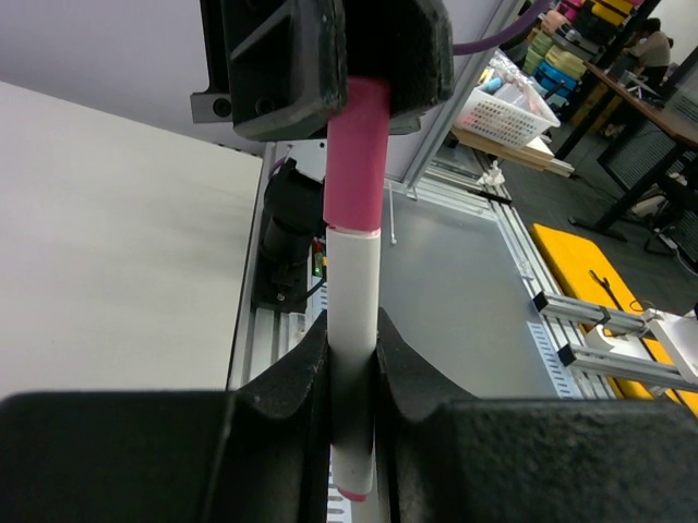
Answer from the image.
> What's the overall length of the pink-red pen cap near <357, 163> in centimeters?
3.0 centimeters.
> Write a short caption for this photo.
Robot grippers holding a marker-like stick
> I'm about to grab the pink-red pen cap near <357, 163>. How wide is it in centimeters?
1.3 centimeters.
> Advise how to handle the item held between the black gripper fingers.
Grip gently and keep it upright
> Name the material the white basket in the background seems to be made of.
Plastic
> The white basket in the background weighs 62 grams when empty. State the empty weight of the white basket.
The white basket weighs 62 grams when empty.
